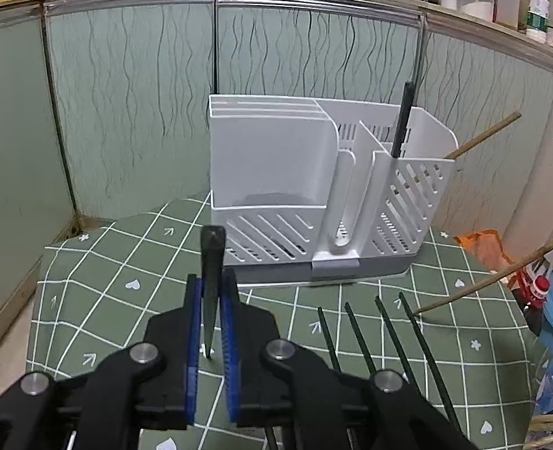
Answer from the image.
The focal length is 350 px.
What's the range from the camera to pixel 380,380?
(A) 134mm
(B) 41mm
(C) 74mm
C

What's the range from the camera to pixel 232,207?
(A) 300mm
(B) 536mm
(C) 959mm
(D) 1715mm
A

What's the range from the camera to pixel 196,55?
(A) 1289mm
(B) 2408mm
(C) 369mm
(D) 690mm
D

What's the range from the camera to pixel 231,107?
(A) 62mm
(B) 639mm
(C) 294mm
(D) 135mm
C

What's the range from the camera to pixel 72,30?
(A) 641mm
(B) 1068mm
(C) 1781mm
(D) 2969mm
A

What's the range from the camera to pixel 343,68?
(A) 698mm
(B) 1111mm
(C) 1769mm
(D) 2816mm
A

